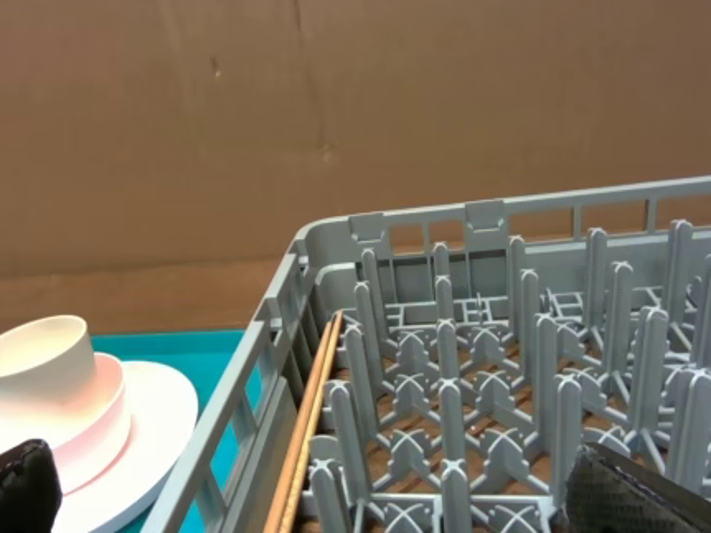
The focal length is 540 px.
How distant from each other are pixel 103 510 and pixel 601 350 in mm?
347

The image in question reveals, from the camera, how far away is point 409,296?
477 millimetres

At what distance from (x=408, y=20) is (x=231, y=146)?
237mm

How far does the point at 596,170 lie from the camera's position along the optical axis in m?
0.569

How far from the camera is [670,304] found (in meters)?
0.411

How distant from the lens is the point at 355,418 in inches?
10.79

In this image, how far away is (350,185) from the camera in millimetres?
618

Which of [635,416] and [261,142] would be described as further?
[261,142]

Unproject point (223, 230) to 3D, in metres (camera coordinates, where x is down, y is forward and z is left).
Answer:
(-0.046, 0.669, 0.168)

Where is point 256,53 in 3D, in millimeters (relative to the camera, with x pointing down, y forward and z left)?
(-229, 570, 107)

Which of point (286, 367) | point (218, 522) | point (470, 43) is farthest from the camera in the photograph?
point (470, 43)

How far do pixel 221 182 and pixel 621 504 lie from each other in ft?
2.000

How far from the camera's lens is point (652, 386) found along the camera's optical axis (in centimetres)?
30.5

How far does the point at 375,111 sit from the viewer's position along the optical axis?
57.7 centimetres

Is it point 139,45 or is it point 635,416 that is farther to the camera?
point 139,45

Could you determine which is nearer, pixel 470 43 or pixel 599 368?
pixel 599 368

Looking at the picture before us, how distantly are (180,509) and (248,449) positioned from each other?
7.4 cm

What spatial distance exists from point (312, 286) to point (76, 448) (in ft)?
0.692

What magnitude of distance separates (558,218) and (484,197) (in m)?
0.114

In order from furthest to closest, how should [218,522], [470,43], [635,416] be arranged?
1. [470,43]
2. [635,416]
3. [218,522]

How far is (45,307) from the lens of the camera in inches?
25.37

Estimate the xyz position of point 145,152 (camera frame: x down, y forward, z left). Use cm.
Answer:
(-14.0, 64.1, 25.9)

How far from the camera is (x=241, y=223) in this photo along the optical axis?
26.01 inches
